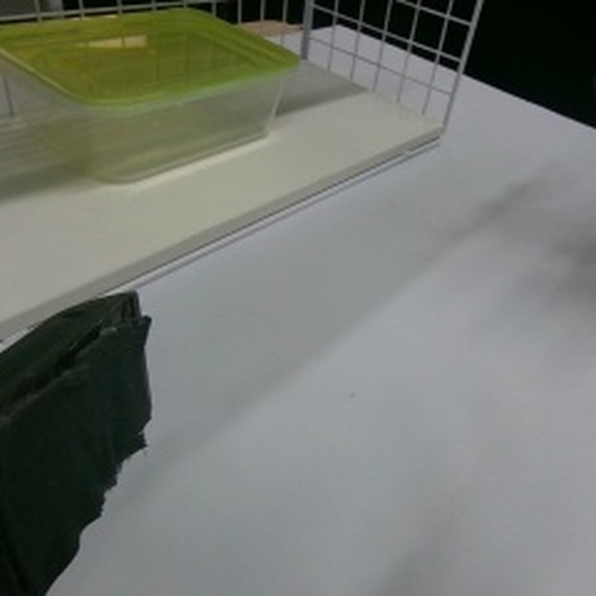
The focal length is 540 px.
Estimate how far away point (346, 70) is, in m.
0.525
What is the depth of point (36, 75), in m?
0.251
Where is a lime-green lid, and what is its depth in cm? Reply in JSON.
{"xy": [137, 58], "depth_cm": 35.4}
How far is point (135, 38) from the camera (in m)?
0.349
